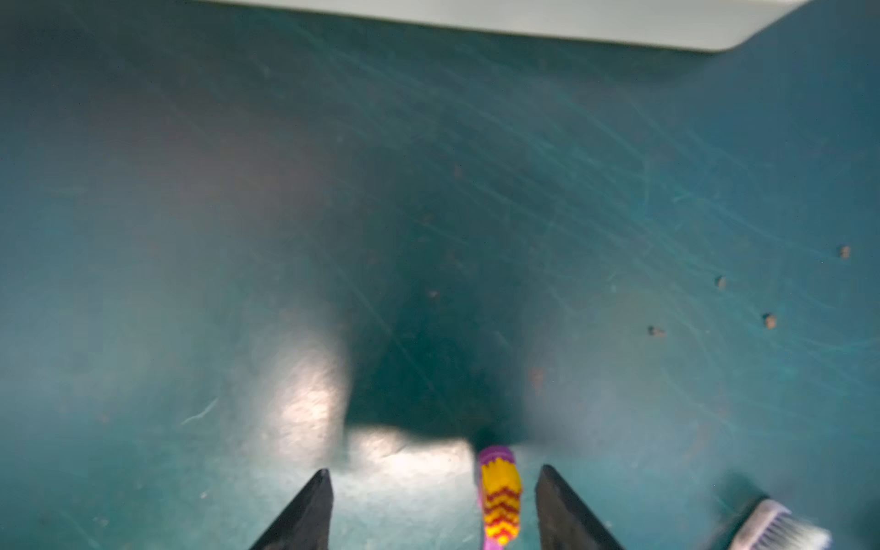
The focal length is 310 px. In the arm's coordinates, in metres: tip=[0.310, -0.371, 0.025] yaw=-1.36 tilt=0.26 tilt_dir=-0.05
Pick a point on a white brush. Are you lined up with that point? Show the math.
White brush: pixel (771, 530)
Going straight down, the gripper lands at: (431, 447)
Offset right in the image ≈ 0.128 m
Offset up in the image ≈ -0.034 m
Image right, in the arm's axes = (cos(yaw), sin(yaw)) = (cos(-1.36), sin(-1.36)) = (0.209, -0.978)
Image up, in the arm's axes = (-sin(yaw), cos(yaw)) = (0.978, 0.209)
Move = offset right × image right + offset up × image up = 0.128 × (0.209, -0.978) + (-0.034) × (0.978, 0.209) = (-0.007, -0.132) m
Goal = tip + move = (0.310, -0.371) + (-0.007, -0.132) = (0.303, -0.503) m
Length of the move = √((-0.007)² + (-0.132)²) = 0.132 m
Lined up (within 0.02 m)? 0.132 ≥ 0.02, so no
